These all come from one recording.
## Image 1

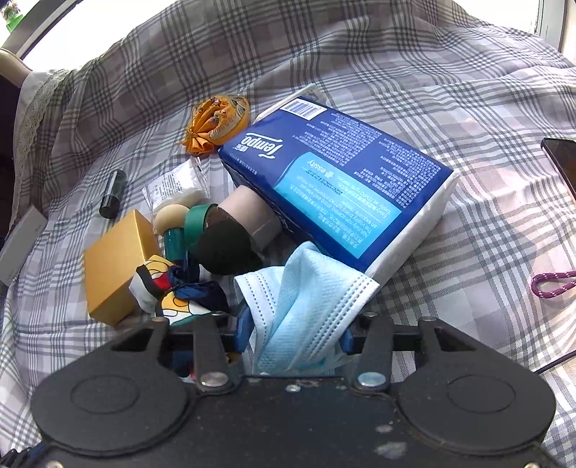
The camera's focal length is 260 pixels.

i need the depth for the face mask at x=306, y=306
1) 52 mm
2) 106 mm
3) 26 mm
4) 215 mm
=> 2
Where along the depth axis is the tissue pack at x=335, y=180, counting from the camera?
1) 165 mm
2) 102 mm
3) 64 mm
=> 1
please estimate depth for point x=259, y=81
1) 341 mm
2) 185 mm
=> 1
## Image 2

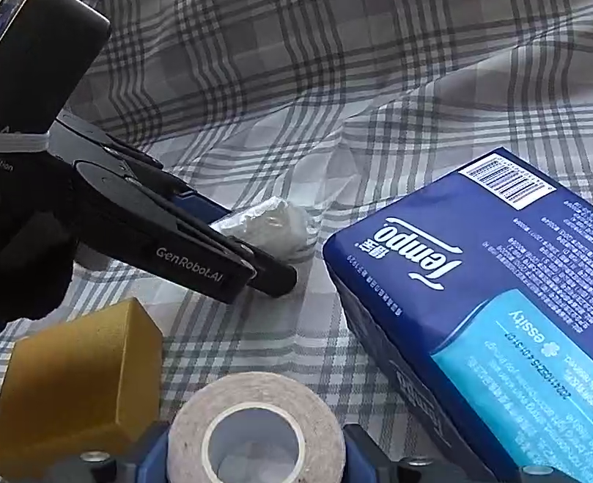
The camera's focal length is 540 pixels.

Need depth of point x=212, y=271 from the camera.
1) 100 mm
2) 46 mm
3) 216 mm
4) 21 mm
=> 3
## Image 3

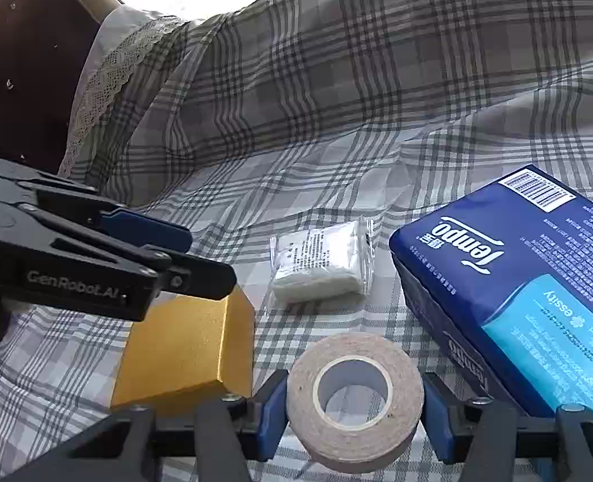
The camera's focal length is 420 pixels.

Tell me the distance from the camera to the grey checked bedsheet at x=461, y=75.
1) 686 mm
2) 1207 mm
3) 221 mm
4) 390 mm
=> 4
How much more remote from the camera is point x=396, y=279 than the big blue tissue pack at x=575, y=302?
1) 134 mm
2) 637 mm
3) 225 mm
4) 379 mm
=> 1
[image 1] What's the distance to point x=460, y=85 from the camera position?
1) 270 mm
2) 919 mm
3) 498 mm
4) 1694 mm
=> 1
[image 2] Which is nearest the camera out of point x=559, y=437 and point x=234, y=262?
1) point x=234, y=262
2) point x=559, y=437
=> 2
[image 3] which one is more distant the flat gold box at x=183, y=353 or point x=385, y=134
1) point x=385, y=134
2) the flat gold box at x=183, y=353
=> 1
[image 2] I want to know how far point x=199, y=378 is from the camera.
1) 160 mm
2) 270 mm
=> 2
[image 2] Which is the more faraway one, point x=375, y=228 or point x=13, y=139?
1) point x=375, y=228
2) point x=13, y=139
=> 1
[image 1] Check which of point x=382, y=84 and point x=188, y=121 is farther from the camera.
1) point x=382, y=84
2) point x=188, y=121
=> 2
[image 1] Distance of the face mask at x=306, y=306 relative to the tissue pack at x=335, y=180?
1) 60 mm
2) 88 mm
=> 2
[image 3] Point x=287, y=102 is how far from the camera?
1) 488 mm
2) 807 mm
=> 1
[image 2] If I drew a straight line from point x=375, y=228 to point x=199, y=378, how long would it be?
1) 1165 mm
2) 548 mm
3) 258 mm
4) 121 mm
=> 4
